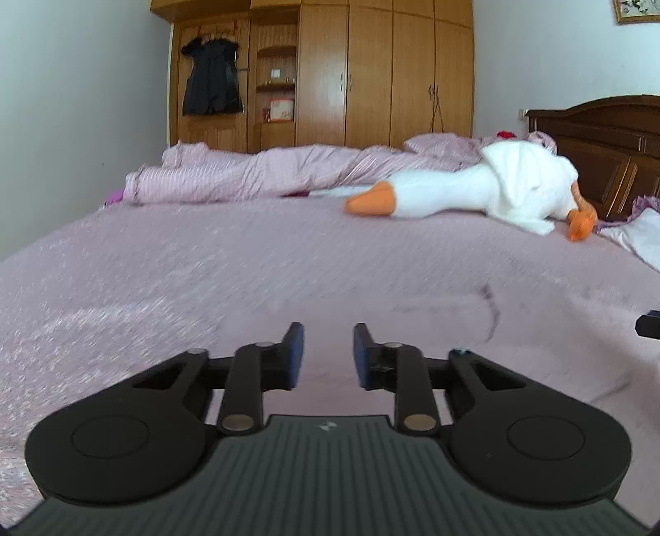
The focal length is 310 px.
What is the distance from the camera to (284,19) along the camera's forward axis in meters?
2.404

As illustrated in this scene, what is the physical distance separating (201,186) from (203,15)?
3060 millimetres

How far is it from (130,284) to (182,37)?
3.616 metres

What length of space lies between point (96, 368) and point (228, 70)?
328.7 cm

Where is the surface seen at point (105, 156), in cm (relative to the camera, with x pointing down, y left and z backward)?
(-84.5, 182.8, -193.7)

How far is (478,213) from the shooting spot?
2.744 ft

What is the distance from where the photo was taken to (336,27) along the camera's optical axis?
85.20 inches

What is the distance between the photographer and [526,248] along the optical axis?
58.7 cm

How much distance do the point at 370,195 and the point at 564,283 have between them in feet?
1.512

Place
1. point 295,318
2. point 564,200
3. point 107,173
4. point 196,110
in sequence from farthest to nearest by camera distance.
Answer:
point 196,110, point 107,173, point 564,200, point 295,318

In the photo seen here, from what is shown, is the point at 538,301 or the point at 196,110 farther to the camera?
the point at 196,110

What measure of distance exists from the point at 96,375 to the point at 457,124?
309.3 cm

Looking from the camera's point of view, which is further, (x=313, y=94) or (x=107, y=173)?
(x=313, y=94)

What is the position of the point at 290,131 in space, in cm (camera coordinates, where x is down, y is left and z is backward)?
(-117.2, 35.9, -264.2)

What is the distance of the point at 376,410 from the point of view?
0.713 ft

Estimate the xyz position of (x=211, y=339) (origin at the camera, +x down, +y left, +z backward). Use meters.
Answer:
(0.080, 0.119, -0.289)

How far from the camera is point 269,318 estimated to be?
1.052 ft

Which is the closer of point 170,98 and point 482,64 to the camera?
point 482,64

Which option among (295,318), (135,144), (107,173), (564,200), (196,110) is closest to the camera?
(295,318)

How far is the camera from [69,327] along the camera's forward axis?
26.6 centimetres

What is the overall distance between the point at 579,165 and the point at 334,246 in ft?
4.930

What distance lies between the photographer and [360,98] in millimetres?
2459

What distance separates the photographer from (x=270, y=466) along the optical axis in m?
0.047
